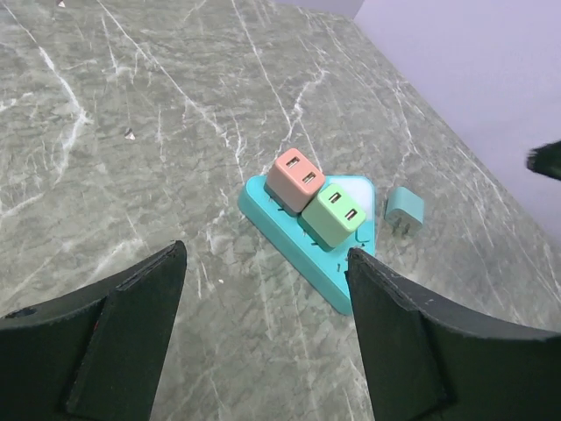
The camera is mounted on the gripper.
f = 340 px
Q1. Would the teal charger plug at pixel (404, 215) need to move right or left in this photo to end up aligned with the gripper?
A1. left

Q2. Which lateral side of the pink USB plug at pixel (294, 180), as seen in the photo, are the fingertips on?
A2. left

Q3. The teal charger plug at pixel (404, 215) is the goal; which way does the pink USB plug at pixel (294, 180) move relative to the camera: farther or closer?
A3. farther

